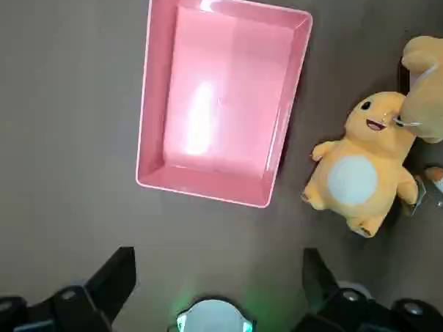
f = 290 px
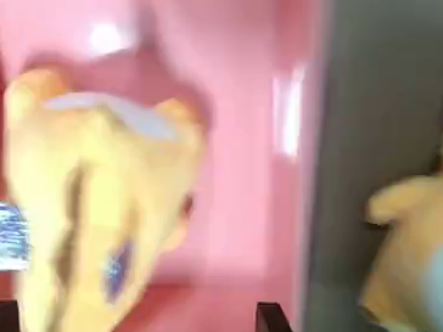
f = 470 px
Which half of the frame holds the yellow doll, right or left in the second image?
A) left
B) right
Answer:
A
